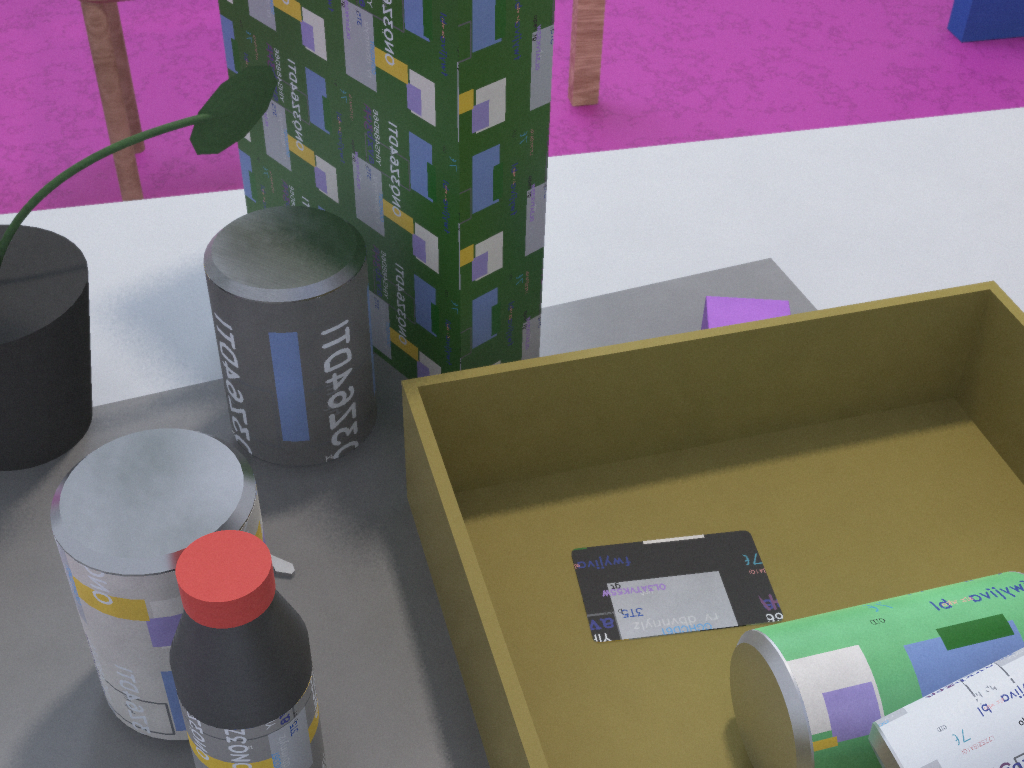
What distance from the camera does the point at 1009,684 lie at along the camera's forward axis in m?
0.42

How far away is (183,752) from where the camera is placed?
51.6 cm

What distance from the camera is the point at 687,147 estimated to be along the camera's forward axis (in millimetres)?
876

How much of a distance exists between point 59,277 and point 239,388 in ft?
0.32

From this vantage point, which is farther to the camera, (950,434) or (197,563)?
(950,434)

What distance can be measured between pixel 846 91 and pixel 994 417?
178.1cm

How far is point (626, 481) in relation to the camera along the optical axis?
0.63 metres

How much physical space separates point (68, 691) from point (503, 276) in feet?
0.89

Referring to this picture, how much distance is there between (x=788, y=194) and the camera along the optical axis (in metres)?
0.83

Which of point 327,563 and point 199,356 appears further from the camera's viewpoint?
point 199,356

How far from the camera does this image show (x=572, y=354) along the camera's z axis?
590 millimetres

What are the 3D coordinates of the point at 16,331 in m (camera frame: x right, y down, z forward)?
(-0.221, -0.023, 0.574)

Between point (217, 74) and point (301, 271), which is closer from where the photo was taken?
point (301, 271)

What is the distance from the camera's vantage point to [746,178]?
848mm

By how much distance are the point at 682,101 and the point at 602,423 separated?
1.75 m

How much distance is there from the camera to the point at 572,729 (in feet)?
1.72

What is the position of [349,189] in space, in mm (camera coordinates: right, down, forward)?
(-81, -97, 645)
